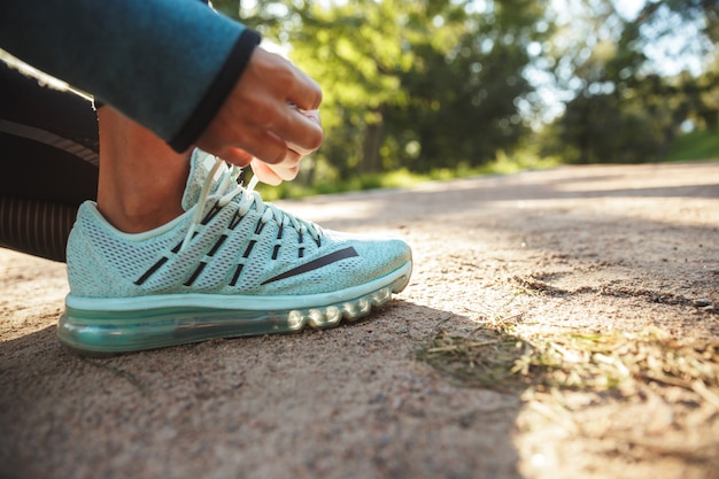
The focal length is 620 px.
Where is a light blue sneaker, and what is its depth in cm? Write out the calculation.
Position in the image: (219, 271)
Opposite edges: (71, 282), (409, 257)
Apparent span = √((409 - 71)² + (282 - 257)²) = 339 px
True span ≈ 26.5 cm
Distance from the camera = focal length · true span / apparent span = 620 · 26.5 / 339 = 48.5 cm
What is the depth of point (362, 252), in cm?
54.1
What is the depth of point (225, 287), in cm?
49.1
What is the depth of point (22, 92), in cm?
58.2
